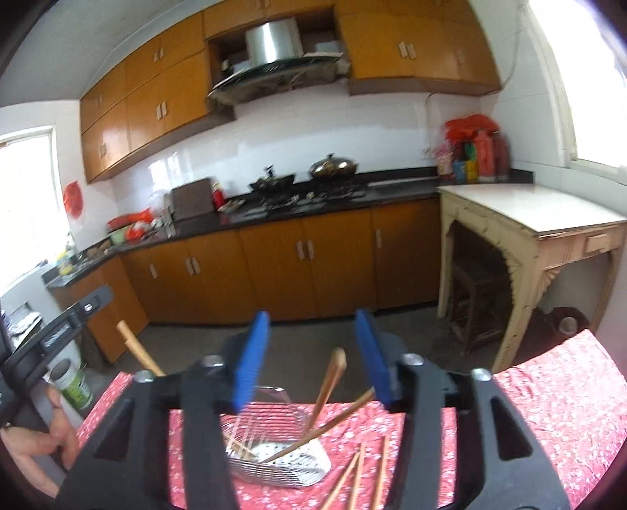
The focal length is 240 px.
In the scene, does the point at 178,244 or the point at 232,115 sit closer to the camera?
the point at 178,244

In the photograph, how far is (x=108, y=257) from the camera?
1376 mm

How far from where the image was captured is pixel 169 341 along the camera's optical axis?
151.5 centimetres

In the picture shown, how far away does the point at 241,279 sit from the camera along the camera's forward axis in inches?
57.29

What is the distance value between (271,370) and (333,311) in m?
0.538

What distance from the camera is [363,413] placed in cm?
32.9

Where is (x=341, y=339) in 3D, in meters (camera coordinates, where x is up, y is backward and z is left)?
(-0.491, -1.367, -0.171)

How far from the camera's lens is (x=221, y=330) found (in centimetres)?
162.0

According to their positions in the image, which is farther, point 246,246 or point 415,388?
point 246,246

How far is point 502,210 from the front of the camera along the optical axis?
1.945ft

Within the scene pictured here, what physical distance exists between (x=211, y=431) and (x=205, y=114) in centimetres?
168.5

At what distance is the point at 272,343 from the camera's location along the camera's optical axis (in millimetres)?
1428

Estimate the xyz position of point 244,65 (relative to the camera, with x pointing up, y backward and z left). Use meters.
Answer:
(1.504, -1.408, 0.541)

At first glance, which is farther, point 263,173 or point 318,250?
point 263,173

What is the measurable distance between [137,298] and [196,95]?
165.7 cm

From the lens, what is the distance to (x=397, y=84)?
4.001 feet

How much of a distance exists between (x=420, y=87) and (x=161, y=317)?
8.786 feet
